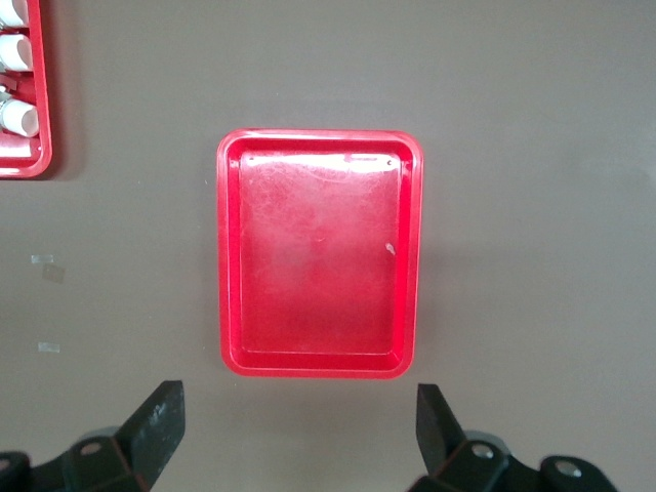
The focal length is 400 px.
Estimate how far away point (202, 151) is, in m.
0.535
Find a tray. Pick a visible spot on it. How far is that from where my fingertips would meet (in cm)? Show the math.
Where the fingertips would meet: pixel (304, 392), depth ≈ 16.4 cm
Tray: pixel (320, 205), depth ≈ 54.1 cm
Forward = object depth - fingertip depth = 54.1 - 16.4 = 37.7 cm
Right of the fingertips ≈ -0.3 cm
Down from the fingertips ≈ -11.7 cm
Total distance = √(forward² + right² + down²) = √(37.7² + (-0.3)² + (-11.7)²) = 39.5 cm
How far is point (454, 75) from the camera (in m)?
0.517
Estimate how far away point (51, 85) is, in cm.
52.4
